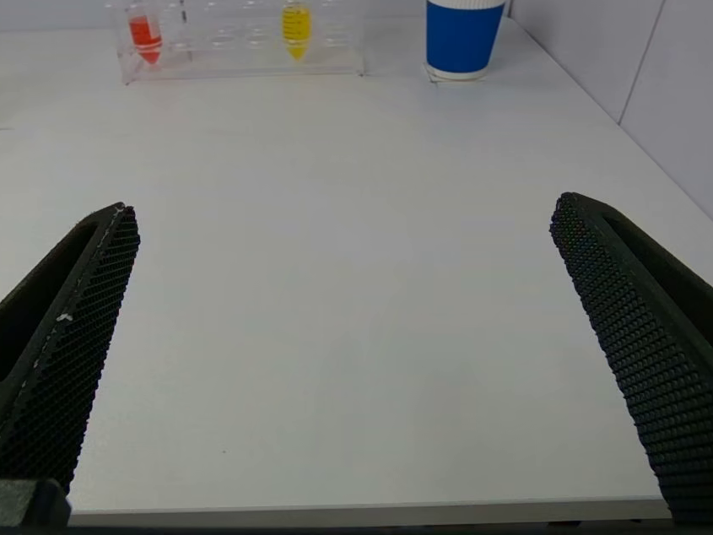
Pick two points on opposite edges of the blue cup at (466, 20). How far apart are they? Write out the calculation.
Actual size ≈ 6.3 cm
Edge pixels: (426, 20), (499, 20)
Apparent size = 499 - 426 = 73 px
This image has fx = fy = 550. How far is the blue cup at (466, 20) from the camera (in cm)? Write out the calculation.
Depth = focal length · actual size / apparent size = 550 · 6.3 / 73 = 47.5 cm
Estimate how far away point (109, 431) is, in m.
0.234
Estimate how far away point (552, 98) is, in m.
0.478
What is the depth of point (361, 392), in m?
0.245
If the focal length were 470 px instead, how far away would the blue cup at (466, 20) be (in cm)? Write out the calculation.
Depth = focal length · actual size / apparent size = 470 · 6.3 / 73 = 40.6 cm
